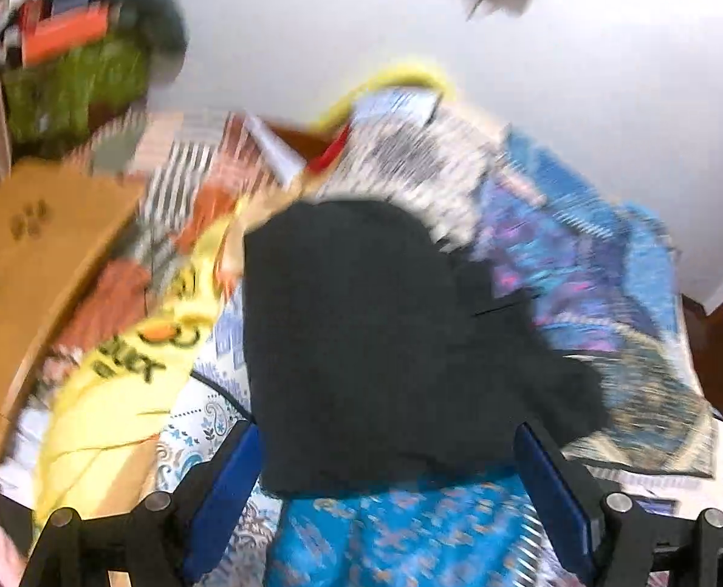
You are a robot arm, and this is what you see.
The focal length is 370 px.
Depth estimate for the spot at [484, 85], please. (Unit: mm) 1093 millimetres
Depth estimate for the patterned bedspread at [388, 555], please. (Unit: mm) 228 millimetres
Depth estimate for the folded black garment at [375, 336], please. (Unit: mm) 264 millimetres
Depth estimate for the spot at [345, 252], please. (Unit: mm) 310 millimetres
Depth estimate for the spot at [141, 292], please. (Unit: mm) 434 millimetres
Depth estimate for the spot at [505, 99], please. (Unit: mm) 1116 millimetres
